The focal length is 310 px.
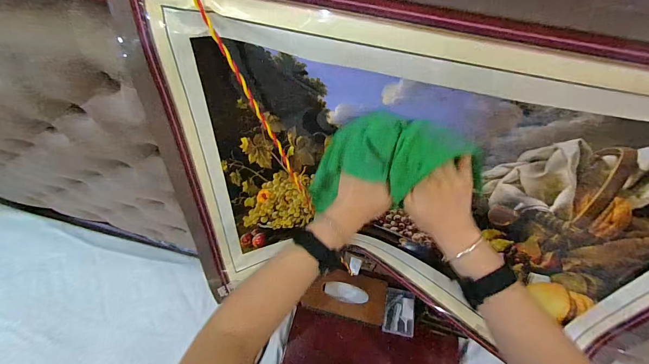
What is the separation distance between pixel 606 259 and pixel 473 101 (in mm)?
333

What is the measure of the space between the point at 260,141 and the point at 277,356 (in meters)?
0.71

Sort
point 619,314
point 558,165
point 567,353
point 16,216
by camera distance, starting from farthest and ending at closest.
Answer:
point 16,216 > point 619,314 > point 558,165 > point 567,353

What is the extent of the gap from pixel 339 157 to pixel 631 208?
0.38 meters

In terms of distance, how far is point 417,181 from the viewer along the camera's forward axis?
41.7cm

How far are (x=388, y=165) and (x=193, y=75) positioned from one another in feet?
0.90

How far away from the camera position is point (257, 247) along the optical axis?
63.7 cm

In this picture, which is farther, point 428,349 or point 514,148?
point 428,349

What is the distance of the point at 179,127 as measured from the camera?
439 mm

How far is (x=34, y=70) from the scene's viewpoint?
1.467ft

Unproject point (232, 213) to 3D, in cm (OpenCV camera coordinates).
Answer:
(-16.9, 5.7, 57.4)

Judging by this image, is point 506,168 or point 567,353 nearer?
point 567,353

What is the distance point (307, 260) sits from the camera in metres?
0.43

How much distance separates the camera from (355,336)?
0.94m

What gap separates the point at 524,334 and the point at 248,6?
47.5 centimetres

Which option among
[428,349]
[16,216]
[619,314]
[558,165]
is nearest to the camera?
[558,165]

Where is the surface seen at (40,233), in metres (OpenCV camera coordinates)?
(-1.010, 0.183, 1.114)

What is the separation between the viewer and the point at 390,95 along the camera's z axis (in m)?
0.36

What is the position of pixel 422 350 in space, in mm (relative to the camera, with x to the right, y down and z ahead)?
(285, 490, 909)

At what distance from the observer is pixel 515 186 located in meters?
0.44

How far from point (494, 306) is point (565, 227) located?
0.17 meters

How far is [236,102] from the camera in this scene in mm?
432

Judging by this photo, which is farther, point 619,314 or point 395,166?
point 619,314
